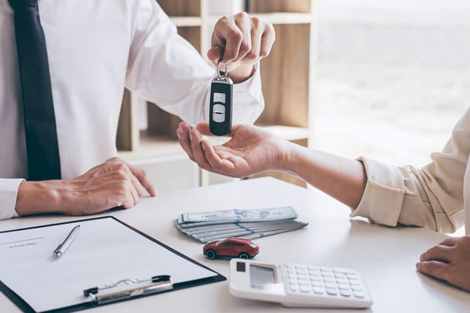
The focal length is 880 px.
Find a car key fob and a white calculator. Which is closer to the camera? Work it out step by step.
Car key fob: pixel (221, 105), depth ≈ 123.4 cm
White calculator: pixel (298, 284), depth ≈ 98.2 cm
Comparison: 98.2 < 123.4
Answer: white calculator
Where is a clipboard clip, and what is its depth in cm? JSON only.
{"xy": [128, 289], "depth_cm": 97.5}
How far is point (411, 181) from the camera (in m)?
1.263
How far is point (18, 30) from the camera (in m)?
1.363
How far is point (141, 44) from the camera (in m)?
1.577
